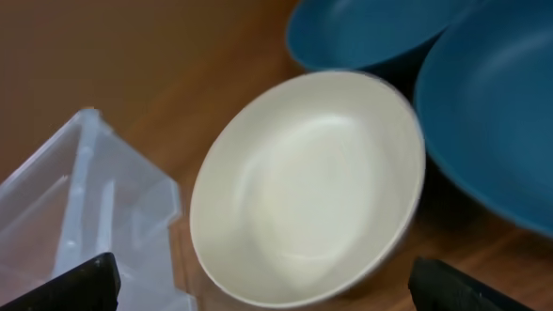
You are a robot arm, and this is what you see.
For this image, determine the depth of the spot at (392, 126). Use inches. That's 10 in.
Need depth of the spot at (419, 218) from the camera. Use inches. Depth: 9 in.
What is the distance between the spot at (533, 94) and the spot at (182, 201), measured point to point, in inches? About 14 in, straight-line.
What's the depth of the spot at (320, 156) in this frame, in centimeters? The spot at (320, 156) sits about 30 cm away.
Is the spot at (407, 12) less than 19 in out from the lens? yes
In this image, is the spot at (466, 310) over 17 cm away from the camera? no
